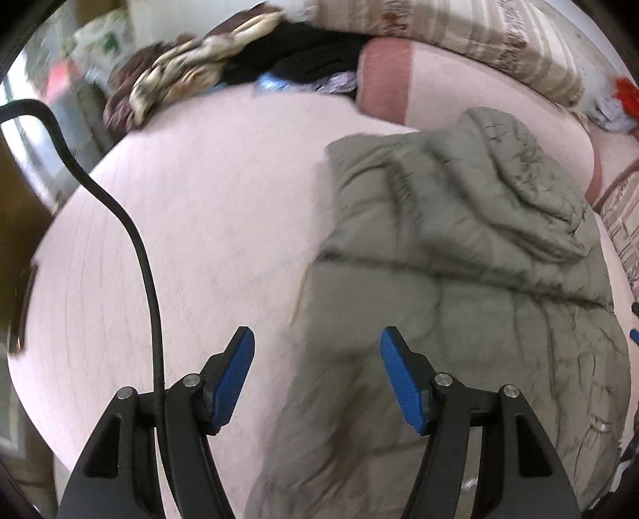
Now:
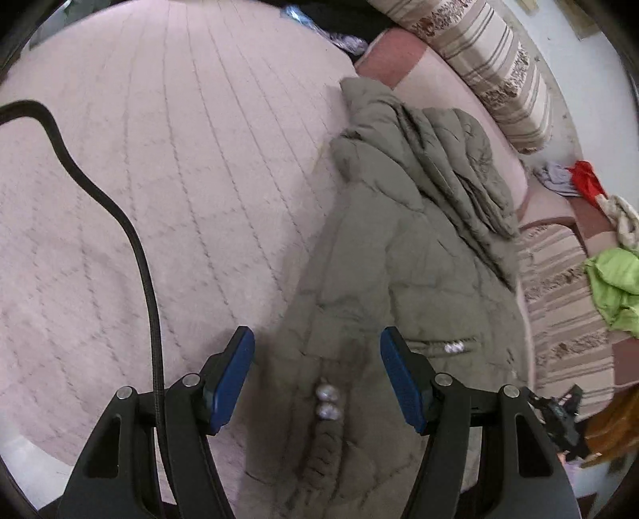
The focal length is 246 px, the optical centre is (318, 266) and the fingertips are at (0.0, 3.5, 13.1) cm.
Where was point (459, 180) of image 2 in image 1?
[494, 234]
